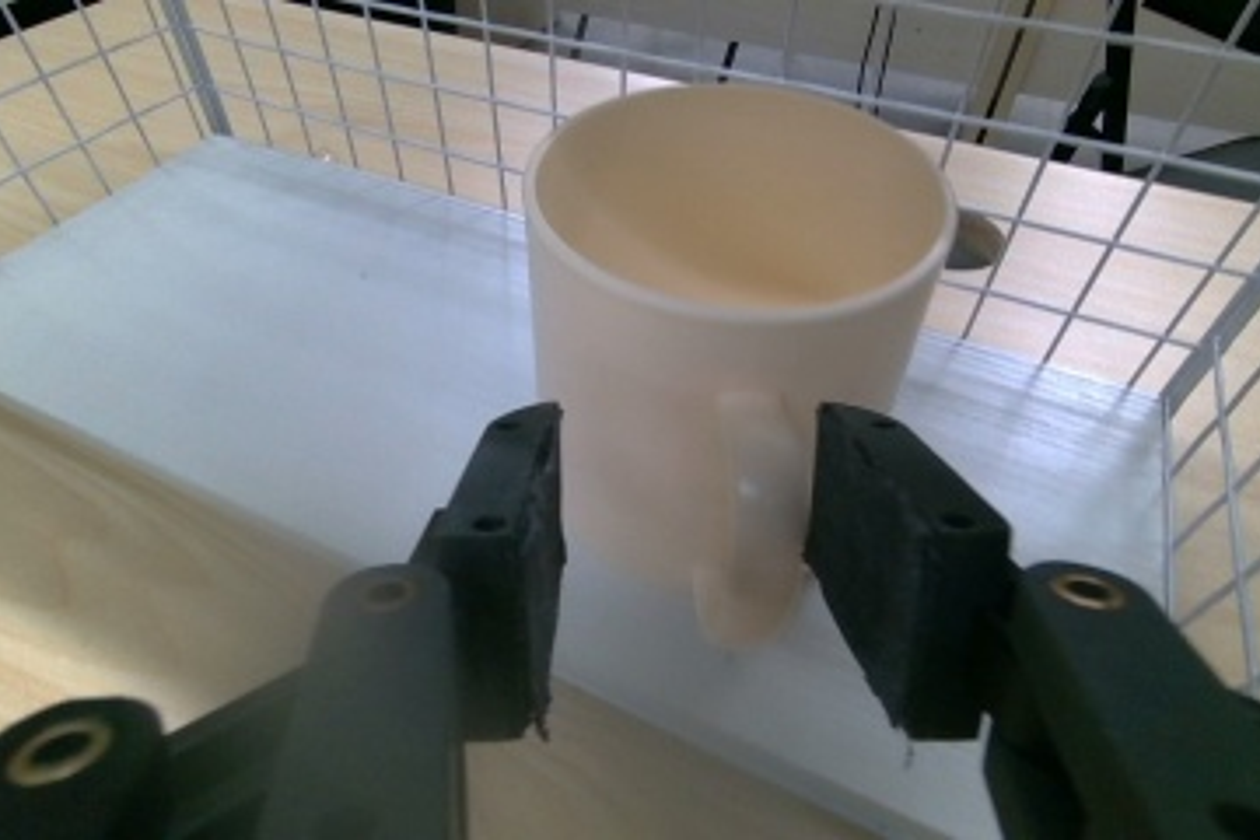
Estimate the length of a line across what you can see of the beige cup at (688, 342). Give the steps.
True size ≈ 11.4 cm
Opposite edges: (609, 562), (780, 92)
Size in the image = sqrt((780 - 609)^2 + (562 - 92)^2) = 500 px
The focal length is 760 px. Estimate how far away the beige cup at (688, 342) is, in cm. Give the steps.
Distance from the camera = focal length * true size / size in the image = 760 * 11.4 / 500 = 17.3 cm
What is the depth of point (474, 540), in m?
0.074
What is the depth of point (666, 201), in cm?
18.4
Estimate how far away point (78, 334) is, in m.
0.255
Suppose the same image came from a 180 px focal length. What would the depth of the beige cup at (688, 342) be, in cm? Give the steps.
Distance from the camera = focal length * true size / size in the image = 180 * 11.4 / 500 = 4.1 cm
